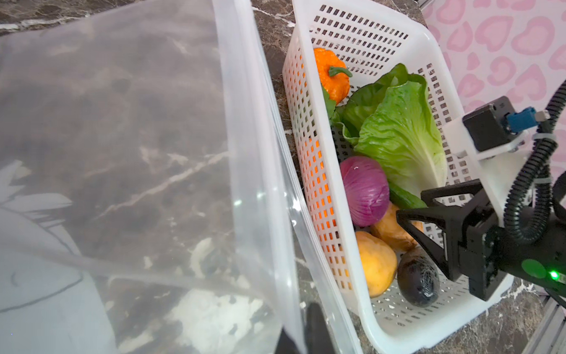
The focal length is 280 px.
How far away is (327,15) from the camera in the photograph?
0.33 m

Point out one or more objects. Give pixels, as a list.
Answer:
- pale zipper (234,36)

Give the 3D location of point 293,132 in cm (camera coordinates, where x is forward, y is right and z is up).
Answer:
(35.8, 1.3, 5.4)

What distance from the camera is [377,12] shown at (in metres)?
0.34

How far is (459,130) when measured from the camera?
0.22m

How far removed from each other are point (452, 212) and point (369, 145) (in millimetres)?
115

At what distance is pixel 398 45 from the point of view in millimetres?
401

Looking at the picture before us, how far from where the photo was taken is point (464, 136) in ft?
0.71

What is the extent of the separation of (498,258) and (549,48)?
1.838ft

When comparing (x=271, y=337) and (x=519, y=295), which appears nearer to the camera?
(x=271, y=337)

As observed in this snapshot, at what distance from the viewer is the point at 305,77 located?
0.28 metres

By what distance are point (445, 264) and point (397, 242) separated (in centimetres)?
7.3

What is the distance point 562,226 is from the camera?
0.631ft

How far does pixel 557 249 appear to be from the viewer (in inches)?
7.46

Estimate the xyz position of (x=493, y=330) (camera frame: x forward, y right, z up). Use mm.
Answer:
(458, 349, -235)

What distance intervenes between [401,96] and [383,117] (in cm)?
3.4

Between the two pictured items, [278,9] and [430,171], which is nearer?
[430,171]

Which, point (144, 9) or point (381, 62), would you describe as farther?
point (381, 62)
